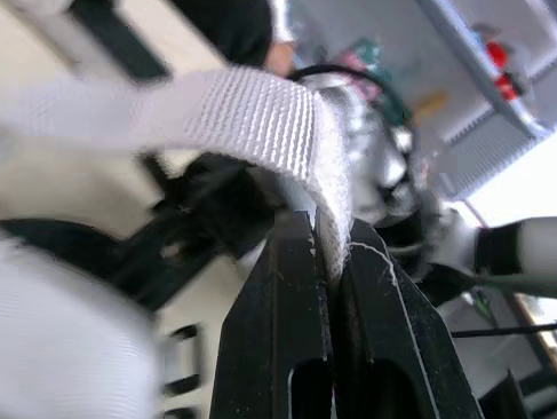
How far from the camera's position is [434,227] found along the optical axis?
1.172 feet

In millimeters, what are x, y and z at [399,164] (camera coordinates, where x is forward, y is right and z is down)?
(257, 69, -26)

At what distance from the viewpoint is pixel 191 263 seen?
0.202 metres

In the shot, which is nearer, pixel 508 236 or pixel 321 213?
pixel 321 213

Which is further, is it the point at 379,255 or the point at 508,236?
the point at 508,236

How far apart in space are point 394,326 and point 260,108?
4.0cm

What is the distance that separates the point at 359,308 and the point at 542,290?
0.344m

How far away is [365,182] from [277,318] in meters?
0.206

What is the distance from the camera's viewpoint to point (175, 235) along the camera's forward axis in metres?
0.199

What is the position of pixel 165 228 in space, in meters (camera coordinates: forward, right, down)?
(0.196, -0.049, 0.008)

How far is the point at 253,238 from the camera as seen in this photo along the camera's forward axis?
204 millimetres

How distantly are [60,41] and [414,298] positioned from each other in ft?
1.100

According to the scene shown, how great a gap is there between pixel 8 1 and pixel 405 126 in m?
0.282

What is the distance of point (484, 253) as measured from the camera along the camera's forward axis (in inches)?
14.70

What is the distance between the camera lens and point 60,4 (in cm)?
30.5

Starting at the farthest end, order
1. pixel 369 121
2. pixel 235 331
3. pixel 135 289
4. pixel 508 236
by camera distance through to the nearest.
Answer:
pixel 508 236
pixel 369 121
pixel 135 289
pixel 235 331

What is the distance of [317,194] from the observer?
0.239 feet

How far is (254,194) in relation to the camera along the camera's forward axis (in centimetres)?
20.1

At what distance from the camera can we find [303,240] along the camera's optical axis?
0.075 meters

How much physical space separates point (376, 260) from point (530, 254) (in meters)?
0.329

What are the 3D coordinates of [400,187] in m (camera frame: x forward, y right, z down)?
(0.266, 0.072, -0.013)

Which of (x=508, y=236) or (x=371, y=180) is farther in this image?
(x=508, y=236)

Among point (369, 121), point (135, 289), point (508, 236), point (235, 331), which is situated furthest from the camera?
point (508, 236)
